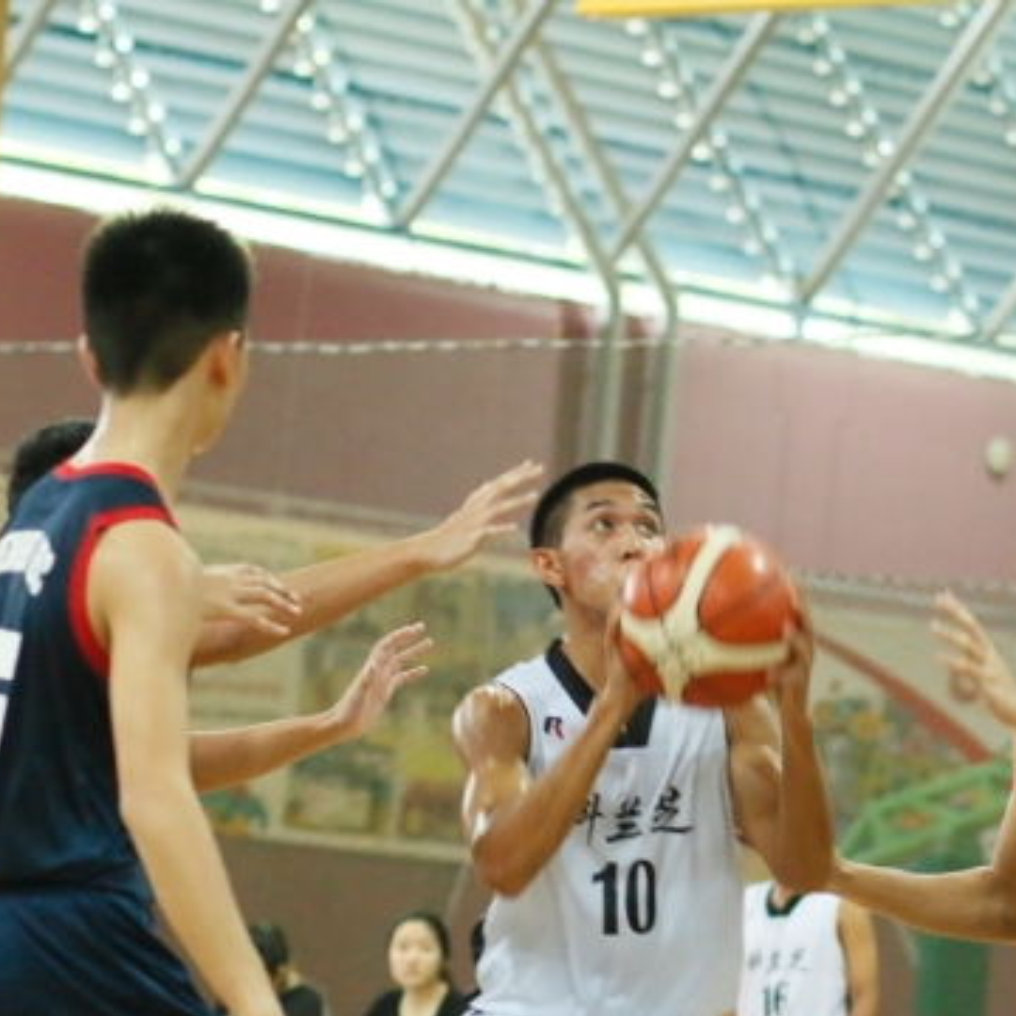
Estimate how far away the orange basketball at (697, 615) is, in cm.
893.5
